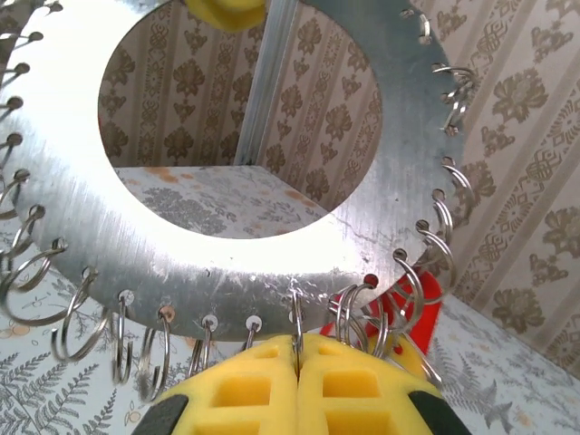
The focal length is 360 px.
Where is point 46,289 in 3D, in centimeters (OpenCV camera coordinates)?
(-23.2, 6.8, 33.1)

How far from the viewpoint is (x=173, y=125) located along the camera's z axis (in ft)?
2.399

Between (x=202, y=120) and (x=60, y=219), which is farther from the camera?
(x=202, y=120)

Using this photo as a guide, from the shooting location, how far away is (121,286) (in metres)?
0.101

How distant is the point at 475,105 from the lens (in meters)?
0.530

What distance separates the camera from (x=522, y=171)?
495 mm

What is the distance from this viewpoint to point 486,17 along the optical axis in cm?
50.7

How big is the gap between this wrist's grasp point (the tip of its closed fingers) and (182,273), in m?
0.039

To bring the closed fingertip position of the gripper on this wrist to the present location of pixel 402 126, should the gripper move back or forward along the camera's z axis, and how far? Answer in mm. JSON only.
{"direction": "forward", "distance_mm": 23}

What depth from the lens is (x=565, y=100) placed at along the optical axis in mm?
454

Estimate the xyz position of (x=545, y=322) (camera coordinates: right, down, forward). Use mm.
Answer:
(356, 148, 494)

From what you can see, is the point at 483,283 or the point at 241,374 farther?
the point at 483,283

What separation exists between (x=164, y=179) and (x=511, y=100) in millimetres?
557

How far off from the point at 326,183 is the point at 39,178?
0.662m

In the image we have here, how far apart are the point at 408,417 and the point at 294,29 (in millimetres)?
830

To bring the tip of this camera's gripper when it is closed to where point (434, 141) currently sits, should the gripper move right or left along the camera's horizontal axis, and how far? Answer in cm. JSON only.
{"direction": "right", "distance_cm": 4.5}

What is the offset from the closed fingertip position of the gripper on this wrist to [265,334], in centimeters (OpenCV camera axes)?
(-0.9, -0.2, 0.7)

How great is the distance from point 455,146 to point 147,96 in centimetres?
67.7

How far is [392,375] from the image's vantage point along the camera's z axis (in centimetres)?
6.8

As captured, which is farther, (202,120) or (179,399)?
(202,120)

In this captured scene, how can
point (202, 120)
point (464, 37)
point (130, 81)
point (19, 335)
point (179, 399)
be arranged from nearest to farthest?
point (179, 399) < point (19, 335) < point (464, 37) < point (130, 81) < point (202, 120)

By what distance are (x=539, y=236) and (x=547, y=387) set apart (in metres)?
0.195

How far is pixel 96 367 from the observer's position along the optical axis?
277 mm

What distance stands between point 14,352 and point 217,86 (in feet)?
2.039

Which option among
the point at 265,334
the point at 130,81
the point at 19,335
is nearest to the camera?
the point at 265,334

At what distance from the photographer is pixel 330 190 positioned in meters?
0.741

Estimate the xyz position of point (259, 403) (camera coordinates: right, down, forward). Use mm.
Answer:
(-7, 38, 71)
